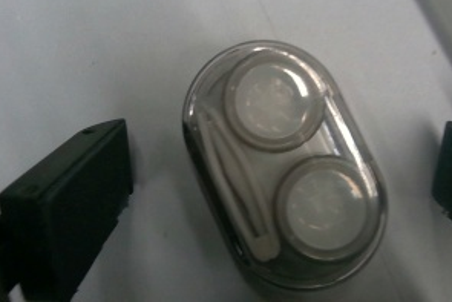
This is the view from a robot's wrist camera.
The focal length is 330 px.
What would you say the width of the box at (301, 152) is, in centimeters?
4.3 cm
Could you tell me how long the box at (301, 152) is in the real world, in centimeters?
6.4 cm
